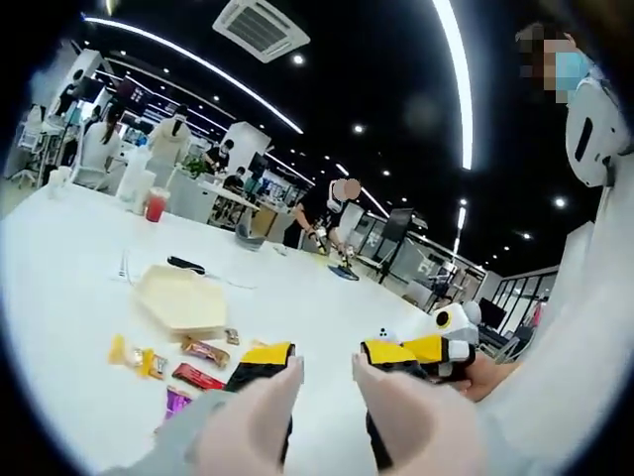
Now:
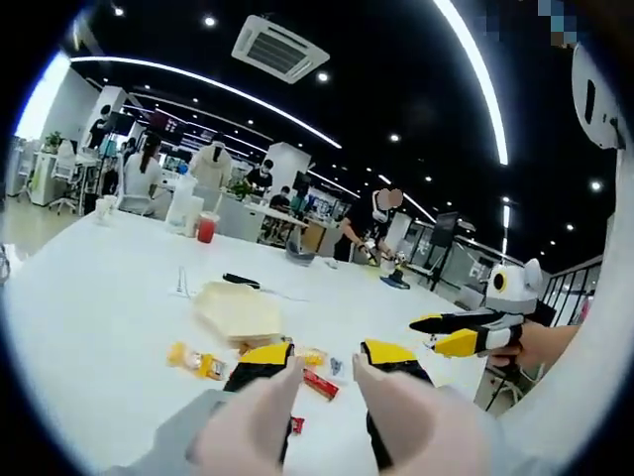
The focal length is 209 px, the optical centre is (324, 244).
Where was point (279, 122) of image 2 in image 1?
[245, 101]
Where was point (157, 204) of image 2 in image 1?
[111, 178]
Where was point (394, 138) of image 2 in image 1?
[358, 129]
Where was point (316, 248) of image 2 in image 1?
[265, 232]
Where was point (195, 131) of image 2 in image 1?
[160, 103]
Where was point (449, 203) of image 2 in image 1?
[404, 199]
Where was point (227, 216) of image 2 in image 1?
[179, 194]
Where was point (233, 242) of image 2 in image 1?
[182, 222]
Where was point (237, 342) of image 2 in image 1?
[179, 335]
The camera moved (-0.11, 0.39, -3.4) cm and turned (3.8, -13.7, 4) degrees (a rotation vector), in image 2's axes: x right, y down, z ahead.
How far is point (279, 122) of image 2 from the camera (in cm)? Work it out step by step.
Match in image 1: (245, 101)
Lens distortion: too large to triangulate
Estimated depth ≈ 466.1 cm
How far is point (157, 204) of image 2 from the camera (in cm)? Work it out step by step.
Match in image 1: (111, 178)
Lens distortion: too large to triangulate
Estimated depth ≈ 156.7 cm
